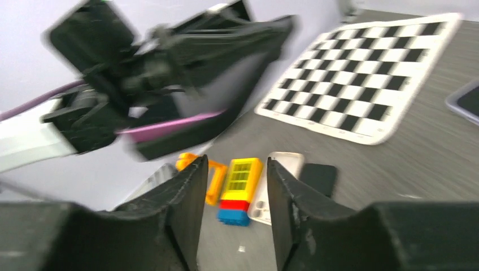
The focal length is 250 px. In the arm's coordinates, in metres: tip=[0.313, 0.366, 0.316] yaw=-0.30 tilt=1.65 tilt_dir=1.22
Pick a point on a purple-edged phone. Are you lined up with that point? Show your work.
Purple-edged phone: pixel (463, 100)
Where the gripper would land if lowered vertically: (235, 163)
Error right in the picture ≈ 0.235 m
Error up in the picture ≈ 0.216 m
Picture right, in the arm's axes = (cos(yaw), sin(yaw)) = (cos(-0.30), sin(-0.30)) = (0.955, -0.296)
Picture up, in the arm's axes = (-sin(yaw), cos(yaw)) = (0.296, 0.955)
Move = error right × picture right + error up × picture up = 0.235 × (0.955, -0.296) + 0.216 × (0.296, 0.955) = (0.288, 0.137) m
New position = tip + move = (0.313, 0.366) + (0.288, 0.137) = (0.601, 0.503) m
Length of the move = √(0.288² + 0.137²) = 0.319 m
Lined up (within 0.02 m)? 0.319 ≥ 0.02, so no
